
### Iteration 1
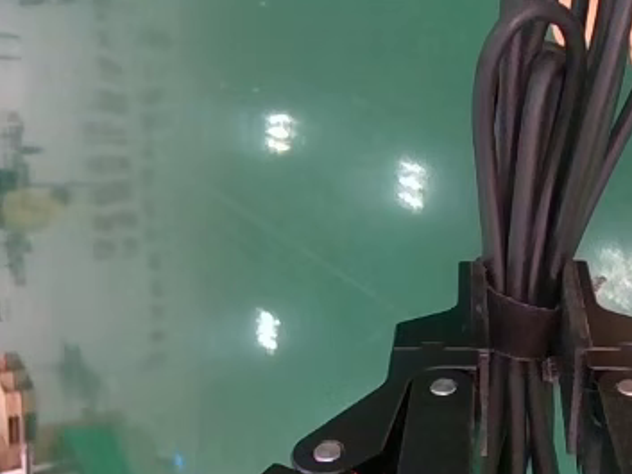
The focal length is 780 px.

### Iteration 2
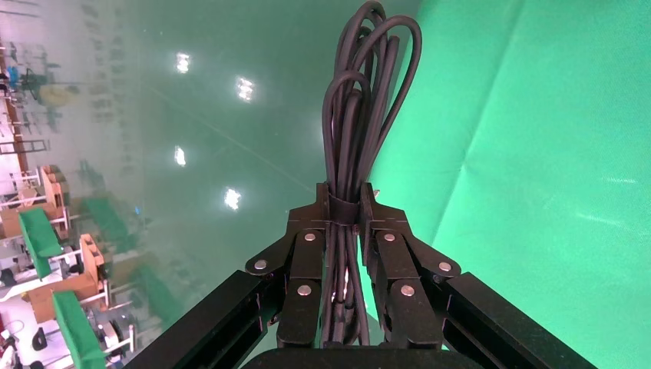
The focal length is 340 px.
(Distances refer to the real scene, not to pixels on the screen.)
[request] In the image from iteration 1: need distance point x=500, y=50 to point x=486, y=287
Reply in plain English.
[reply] About 0.047 meters, straight-line.

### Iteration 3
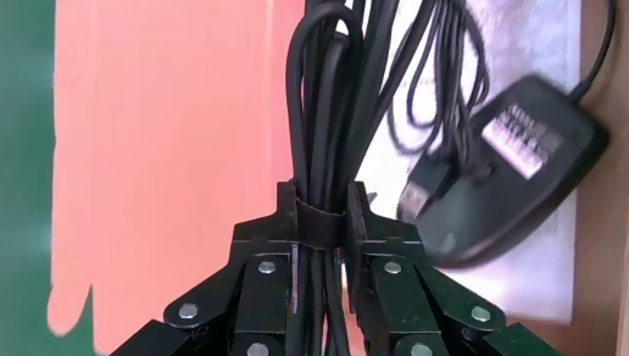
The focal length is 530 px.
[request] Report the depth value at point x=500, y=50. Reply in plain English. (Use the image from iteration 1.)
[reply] It's 0.141 meters away.

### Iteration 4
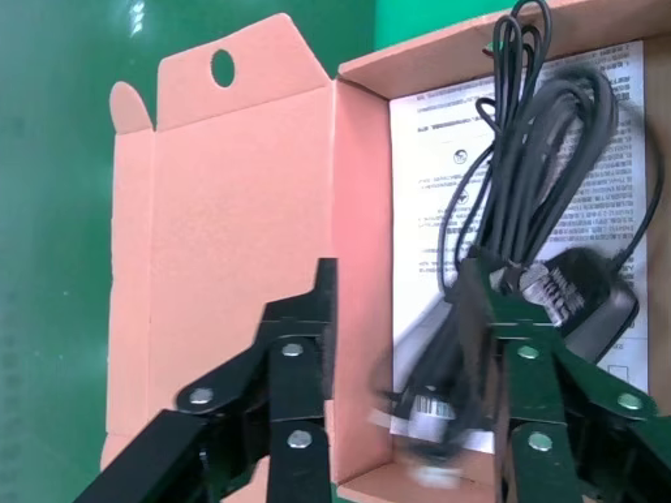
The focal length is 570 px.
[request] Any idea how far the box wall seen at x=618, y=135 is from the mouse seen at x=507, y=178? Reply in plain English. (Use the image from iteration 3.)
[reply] Straight line: 0.050 meters.
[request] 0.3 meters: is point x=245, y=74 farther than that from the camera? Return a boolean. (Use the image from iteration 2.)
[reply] True
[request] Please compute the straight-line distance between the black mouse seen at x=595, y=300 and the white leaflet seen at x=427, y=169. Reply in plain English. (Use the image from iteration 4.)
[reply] Roughly 0.118 meters.
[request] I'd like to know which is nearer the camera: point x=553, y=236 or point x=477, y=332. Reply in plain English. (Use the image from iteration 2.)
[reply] Point x=477, y=332 is closer to the camera.
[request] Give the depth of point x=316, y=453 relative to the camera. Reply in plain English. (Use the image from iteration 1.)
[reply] 0.109 meters.
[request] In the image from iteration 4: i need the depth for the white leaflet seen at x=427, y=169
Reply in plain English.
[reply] Looks like 0.313 meters.
